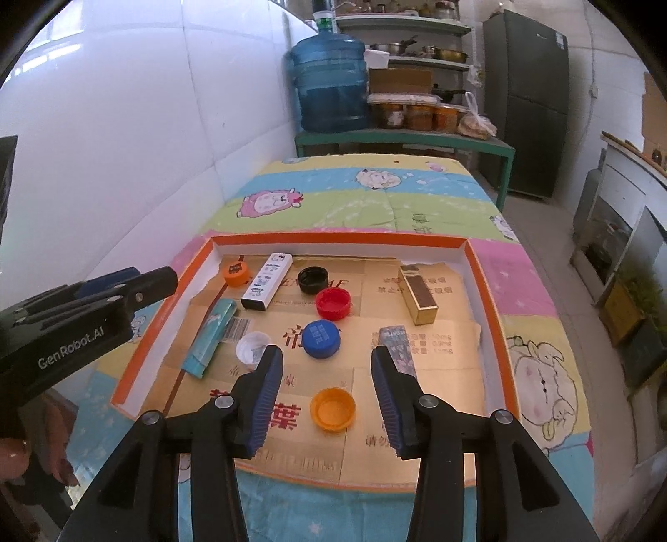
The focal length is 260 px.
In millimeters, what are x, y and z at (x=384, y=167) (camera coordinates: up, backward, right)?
(254, -504, 118)

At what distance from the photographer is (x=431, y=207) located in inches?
14.16

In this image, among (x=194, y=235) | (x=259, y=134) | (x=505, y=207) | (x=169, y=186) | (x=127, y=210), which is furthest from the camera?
(x=505, y=207)

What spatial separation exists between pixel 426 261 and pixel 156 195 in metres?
0.372

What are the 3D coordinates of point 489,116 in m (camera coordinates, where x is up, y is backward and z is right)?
(1.258, -1.330, 1.199)

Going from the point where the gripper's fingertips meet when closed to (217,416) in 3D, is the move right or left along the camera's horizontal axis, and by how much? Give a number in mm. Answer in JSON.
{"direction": "left", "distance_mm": 37}

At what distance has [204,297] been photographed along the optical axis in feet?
0.850

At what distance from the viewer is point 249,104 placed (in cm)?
49.0

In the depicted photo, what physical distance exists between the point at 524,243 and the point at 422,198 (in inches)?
45.76

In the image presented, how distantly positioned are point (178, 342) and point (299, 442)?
0.153m

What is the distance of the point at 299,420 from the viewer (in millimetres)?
162

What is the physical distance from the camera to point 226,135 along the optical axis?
43.8cm

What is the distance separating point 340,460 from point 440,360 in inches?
4.16

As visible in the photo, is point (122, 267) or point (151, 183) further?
point (151, 183)

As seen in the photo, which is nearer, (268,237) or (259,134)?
(268,237)

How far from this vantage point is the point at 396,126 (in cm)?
78.1

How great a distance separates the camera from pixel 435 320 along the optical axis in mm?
207

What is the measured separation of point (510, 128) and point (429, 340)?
1883 mm

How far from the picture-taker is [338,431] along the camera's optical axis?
0.154 m

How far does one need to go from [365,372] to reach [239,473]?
0.120m

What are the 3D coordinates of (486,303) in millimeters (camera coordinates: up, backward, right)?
(-15, -188, 133)

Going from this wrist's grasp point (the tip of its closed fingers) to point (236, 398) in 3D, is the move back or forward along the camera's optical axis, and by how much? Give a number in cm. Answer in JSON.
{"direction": "back", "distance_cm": 5.0}

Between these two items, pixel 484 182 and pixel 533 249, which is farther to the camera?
pixel 484 182

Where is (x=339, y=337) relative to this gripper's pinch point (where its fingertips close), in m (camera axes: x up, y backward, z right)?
(-0.006, -0.078, 0.008)

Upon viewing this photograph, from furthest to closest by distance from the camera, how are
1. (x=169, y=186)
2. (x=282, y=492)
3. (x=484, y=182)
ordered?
(x=484, y=182), (x=169, y=186), (x=282, y=492)

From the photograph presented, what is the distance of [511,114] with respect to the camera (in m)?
1.103

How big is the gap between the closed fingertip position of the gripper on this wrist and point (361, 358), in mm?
69
